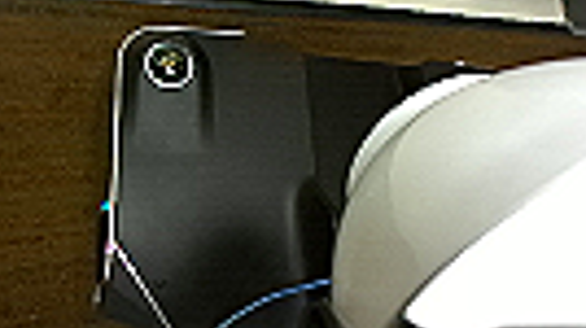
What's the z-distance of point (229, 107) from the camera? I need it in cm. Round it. 46 cm
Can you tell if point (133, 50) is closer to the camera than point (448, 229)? no
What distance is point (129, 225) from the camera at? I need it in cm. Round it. 40 cm
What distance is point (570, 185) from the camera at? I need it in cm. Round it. 10 cm
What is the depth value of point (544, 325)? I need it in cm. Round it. 9 cm
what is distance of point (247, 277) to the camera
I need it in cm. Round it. 42 cm
